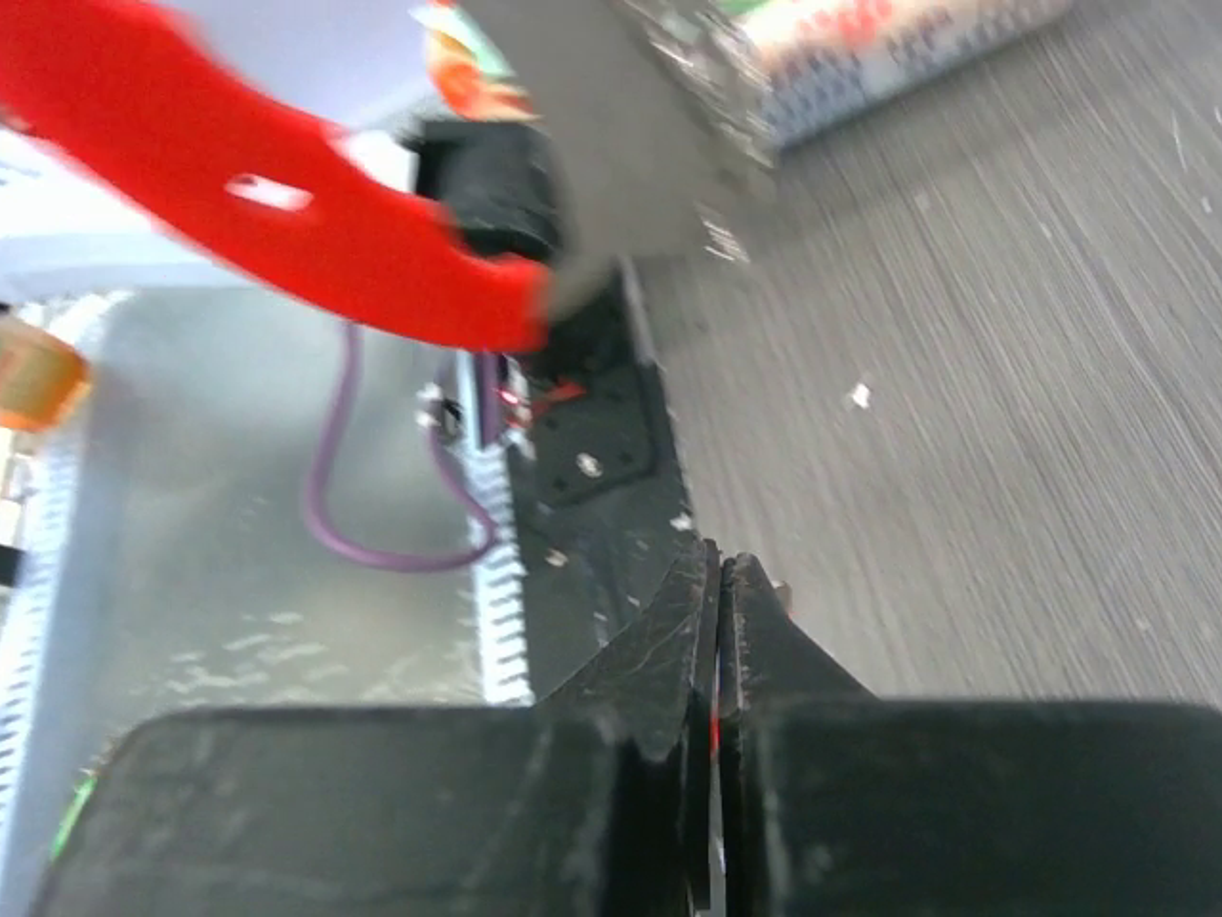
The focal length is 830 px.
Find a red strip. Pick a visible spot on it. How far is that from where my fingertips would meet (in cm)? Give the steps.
Where the fingertips would meet: at (719, 569), depth: about 14.9 cm
Red strip: at (90, 65), depth: about 10.6 cm
Forward = object depth - fingertip depth = 10.6 - 14.9 = -4.3 cm
Right of the fingertips: about -8.1 cm
Down from the fingertips: about -7.1 cm
Distance = sqrt(forward^2 + right^2 + down^2) = sqrt((-4.3)^2 + (-8.1)^2 + (-7.1)^2) = 11.6 cm
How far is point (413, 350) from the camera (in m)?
0.542
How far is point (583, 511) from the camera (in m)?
0.443
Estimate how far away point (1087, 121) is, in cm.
43.8
